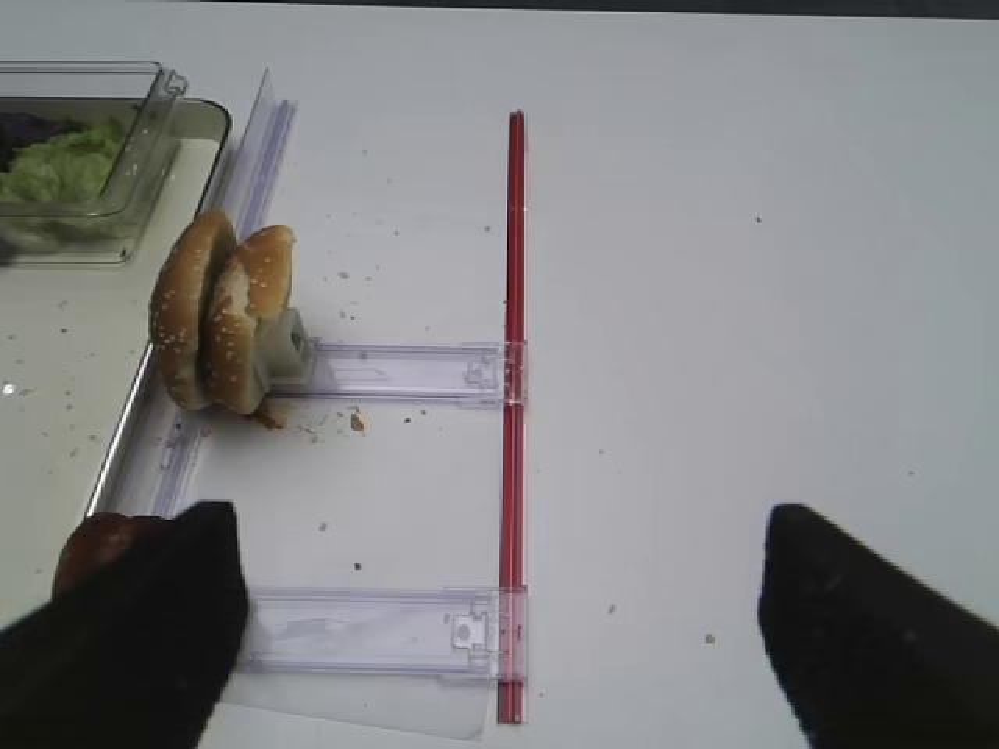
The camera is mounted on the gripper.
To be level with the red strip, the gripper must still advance 7.7in.
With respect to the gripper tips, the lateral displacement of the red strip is 0.2in to the right.
